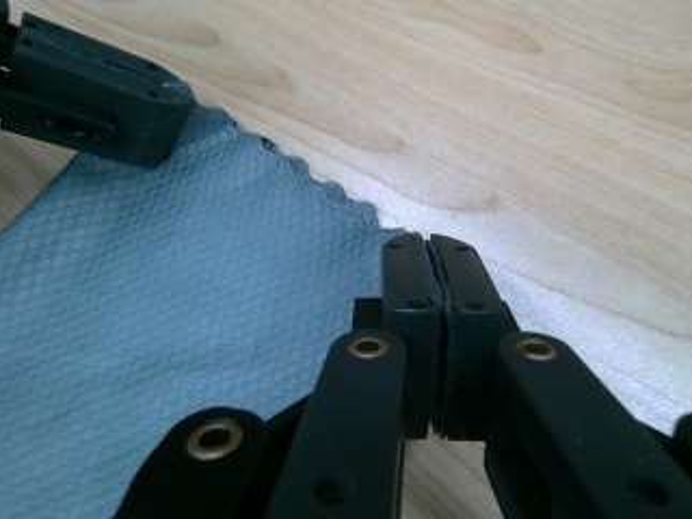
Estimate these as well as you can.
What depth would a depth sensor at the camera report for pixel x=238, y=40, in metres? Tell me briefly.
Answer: From the lens, pixel x=238, y=40 is about 0.172 m away.
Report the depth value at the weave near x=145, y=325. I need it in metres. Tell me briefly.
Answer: The depth of the weave near x=145, y=325 is 0.106 m.
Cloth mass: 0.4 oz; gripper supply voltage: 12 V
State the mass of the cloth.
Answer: The cloth has a mass of 0.4 oz.
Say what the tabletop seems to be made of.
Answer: It seems to be made of light wood or a wood-look laminate.
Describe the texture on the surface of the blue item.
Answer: Small raised diamond-like grid
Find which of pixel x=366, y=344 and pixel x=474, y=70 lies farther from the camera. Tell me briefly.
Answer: Out of pixel x=366, y=344 and pixel x=474, y=70, the one further from the camera is pixel x=474, y=70.
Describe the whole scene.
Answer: A blue textured cloth with a wavy edge lies on a pale surface with a wood grain look. A black gripper in the foreground has its jaws closed at the edge of the cloth, and another black gripper part touches the cloth at the upper left.
